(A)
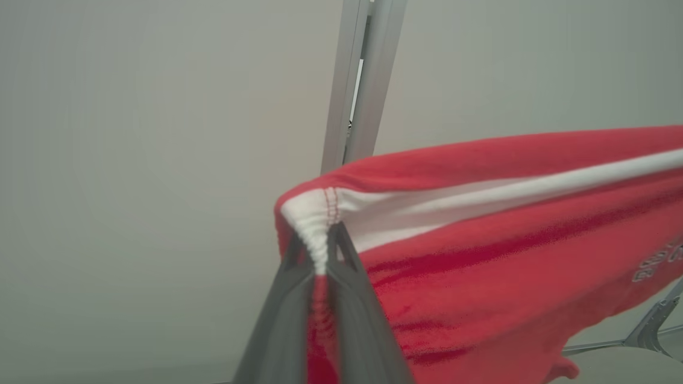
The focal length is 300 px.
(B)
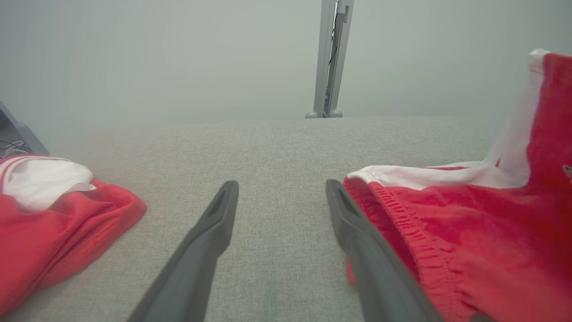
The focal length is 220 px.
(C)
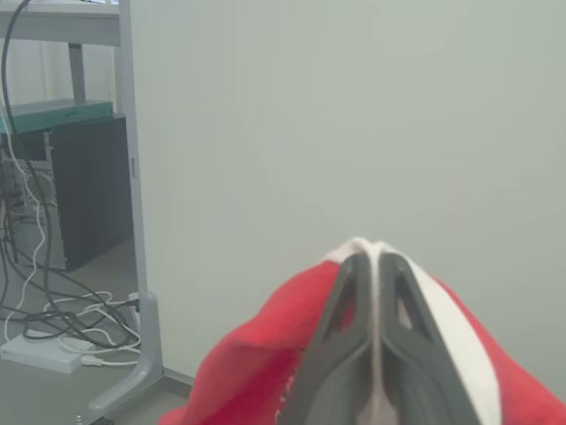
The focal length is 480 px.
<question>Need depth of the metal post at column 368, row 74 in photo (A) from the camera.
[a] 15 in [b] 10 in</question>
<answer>a</answer>
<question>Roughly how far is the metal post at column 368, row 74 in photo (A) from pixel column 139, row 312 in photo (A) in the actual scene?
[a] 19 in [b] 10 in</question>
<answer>a</answer>
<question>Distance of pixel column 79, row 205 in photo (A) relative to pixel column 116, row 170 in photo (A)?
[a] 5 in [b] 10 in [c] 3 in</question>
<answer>c</answer>
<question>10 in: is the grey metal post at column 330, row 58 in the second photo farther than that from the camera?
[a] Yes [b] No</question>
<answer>a</answer>
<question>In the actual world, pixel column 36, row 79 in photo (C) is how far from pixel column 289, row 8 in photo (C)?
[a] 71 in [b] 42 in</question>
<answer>a</answer>
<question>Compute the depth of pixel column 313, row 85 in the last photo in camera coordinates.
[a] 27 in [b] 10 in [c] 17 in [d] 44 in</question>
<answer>a</answer>
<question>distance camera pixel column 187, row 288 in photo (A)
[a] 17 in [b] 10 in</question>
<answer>a</answer>
